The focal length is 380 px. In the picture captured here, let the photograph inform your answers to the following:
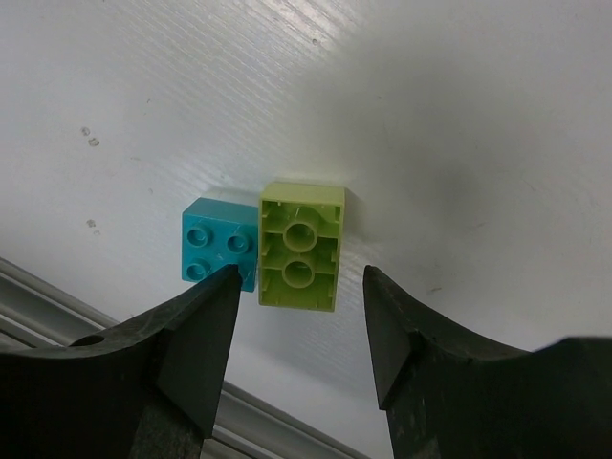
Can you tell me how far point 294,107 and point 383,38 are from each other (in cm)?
4.0

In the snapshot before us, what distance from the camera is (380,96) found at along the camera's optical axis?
5.49 inches

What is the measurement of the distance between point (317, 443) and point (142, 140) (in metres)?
0.19

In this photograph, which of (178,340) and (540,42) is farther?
(540,42)

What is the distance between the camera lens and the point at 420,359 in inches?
2.78

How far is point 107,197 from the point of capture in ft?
0.54

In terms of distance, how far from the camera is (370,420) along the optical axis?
0.20 meters

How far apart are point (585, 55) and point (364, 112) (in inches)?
3.07

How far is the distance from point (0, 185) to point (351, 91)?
16.0 cm

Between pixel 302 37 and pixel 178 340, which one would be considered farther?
pixel 302 37

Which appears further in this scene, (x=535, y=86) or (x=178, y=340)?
(x=535, y=86)

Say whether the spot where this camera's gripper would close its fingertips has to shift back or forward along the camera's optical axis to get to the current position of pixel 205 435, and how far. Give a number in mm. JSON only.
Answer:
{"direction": "back", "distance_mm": 44}

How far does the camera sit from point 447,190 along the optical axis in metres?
0.15

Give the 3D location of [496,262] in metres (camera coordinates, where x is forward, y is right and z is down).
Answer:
(0.162, 0.079, 0.015)

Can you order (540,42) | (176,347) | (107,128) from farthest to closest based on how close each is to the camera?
1. (107,128)
2. (540,42)
3. (176,347)

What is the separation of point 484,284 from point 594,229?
0.05m

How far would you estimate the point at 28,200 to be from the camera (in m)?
0.17

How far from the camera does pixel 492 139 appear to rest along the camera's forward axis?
0.466 ft

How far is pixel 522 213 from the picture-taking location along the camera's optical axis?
152mm

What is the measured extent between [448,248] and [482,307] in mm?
35

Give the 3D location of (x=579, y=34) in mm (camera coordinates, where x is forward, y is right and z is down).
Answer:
(127, 91, -66)

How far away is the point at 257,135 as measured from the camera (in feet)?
0.49

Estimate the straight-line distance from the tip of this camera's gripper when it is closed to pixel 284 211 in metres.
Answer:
0.03

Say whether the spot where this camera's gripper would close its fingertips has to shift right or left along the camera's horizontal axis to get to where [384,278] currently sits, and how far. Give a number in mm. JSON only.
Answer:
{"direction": "right", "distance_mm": 30}

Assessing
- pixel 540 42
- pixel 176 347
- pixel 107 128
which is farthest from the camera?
pixel 107 128

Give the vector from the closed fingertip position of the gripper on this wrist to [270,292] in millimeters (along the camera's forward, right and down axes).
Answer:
(4, -12, 8)

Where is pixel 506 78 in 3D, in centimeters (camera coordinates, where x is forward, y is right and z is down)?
(13.4, 6.9, -5.3)
